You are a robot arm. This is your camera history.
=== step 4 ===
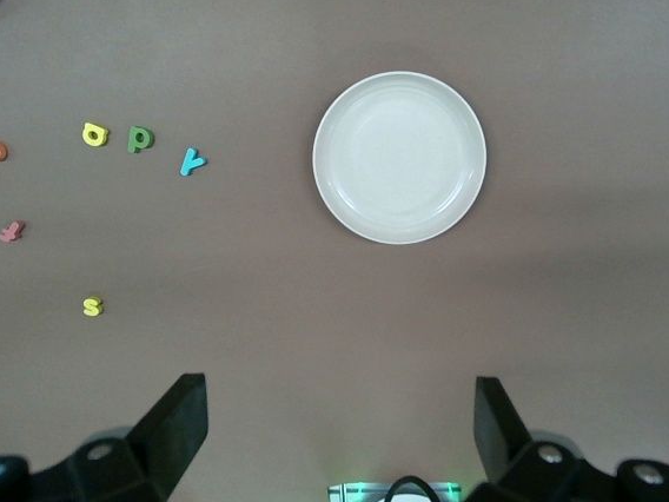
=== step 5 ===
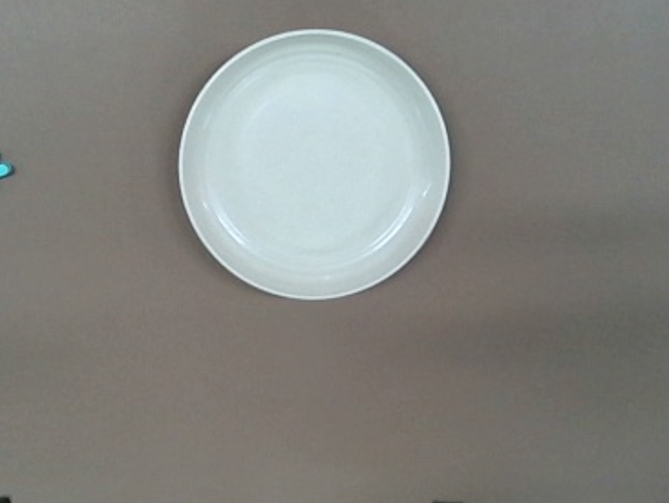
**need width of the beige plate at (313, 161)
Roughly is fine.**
Approximately 20 cm

